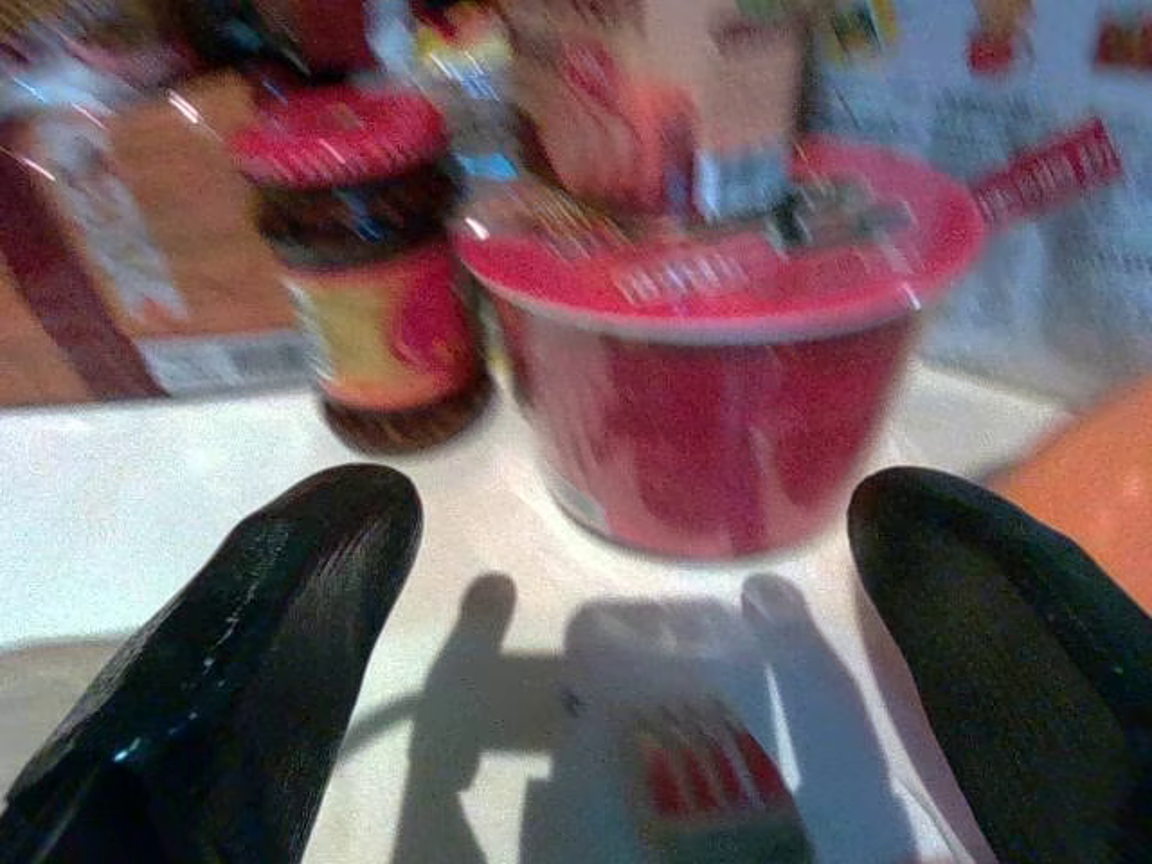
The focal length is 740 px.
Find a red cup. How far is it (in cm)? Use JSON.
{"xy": [706, 378], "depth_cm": 15.5}
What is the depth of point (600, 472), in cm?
19.1
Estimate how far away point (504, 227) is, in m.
0.190
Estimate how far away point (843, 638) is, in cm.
18.0
